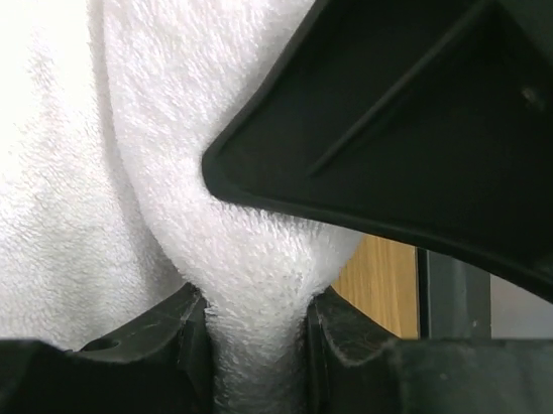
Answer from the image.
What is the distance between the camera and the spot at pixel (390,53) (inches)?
Depth: 3.1 in.

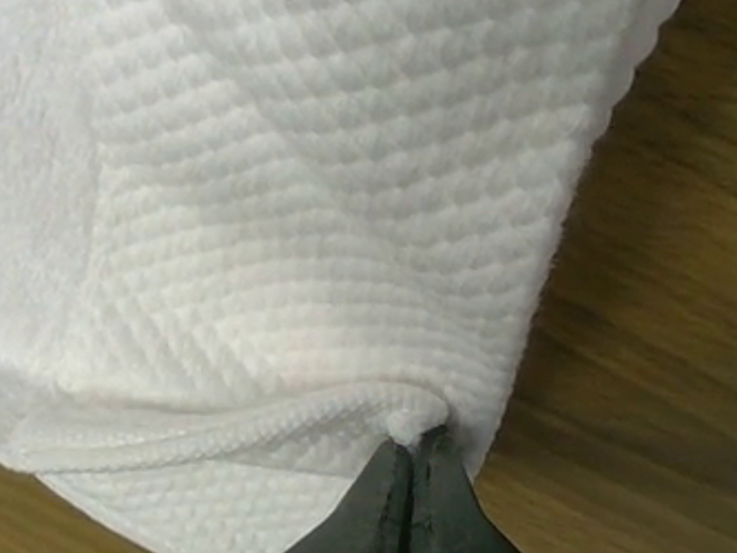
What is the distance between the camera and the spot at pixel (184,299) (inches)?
Depth: 6.3 in.

